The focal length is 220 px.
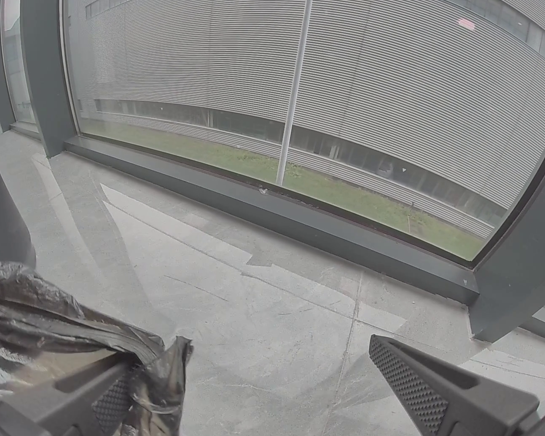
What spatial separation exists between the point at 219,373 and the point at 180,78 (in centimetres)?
59.0

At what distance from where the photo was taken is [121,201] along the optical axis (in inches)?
18.38

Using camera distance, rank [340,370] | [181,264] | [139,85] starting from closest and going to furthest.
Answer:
[340,370]
[181,264]
[139,85]

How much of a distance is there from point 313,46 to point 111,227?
52.9cm

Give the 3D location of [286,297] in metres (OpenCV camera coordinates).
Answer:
(0.023, 0.128, 0.342)

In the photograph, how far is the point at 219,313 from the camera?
302mm

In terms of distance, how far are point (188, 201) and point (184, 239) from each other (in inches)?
4.98

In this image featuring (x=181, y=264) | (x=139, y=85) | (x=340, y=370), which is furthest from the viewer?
(x=139, y=85)

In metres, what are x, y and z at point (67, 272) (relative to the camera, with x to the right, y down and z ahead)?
(-0.371, 0.094, 0.294)

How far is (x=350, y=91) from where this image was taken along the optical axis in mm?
346

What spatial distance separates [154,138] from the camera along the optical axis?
22.34 inches

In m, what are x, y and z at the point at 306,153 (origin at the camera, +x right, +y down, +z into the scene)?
(0.069, -0.131, 0.439)

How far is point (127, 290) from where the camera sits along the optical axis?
299 millimetres

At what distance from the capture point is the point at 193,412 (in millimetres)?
192

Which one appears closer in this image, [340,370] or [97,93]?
[340,370]

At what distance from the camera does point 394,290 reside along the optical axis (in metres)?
0.377

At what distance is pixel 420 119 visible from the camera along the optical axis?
322 mm

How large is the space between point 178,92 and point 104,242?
384 millimetres

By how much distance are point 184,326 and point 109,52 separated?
76.7cm

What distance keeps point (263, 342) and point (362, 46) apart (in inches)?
19.17

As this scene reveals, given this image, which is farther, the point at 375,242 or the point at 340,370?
the point at 375,242

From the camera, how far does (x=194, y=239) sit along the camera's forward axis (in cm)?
40.9
